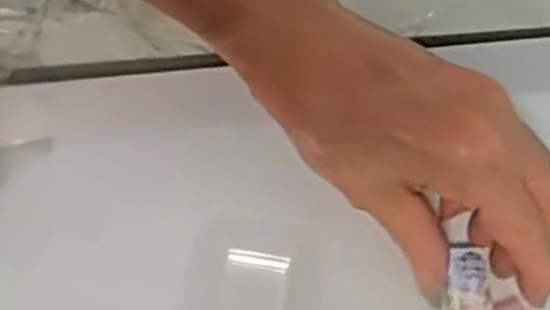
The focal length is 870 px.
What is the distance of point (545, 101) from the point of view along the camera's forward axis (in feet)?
1.246

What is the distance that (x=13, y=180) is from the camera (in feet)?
1.176

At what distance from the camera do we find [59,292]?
345 millimetres

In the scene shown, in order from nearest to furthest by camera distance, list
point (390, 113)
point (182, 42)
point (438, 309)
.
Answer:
point (390, 113) → point (438, 309) → point (182, 42)

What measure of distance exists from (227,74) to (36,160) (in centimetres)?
8.9

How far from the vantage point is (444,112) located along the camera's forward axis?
29.2cm

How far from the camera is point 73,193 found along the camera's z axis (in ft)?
1.176

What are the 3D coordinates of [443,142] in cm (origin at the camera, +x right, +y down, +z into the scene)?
(5.5, -0.4, 28.7)

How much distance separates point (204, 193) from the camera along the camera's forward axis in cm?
36.0

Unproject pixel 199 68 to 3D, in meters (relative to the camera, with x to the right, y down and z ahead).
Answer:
(-0.033, -0.038, 0.377)

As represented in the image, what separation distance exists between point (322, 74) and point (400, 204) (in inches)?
2.28

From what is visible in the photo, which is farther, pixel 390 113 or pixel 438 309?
pixel 438 309

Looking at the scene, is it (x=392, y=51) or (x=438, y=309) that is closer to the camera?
(x=392, y=51)

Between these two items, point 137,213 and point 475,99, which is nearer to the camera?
point 475,99

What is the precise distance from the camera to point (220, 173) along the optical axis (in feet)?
1.187

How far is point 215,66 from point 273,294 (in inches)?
4.01

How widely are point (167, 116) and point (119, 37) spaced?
45 millimetres

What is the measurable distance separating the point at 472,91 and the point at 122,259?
15.3 cm

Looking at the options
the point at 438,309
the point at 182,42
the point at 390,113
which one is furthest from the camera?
the point at 182,42

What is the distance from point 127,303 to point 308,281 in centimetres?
7.3

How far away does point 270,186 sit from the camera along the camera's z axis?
0.360 meters

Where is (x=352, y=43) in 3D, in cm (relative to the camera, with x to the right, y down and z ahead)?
(2.6, -3.8, 29.7)

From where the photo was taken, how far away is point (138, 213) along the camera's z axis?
0.357 m
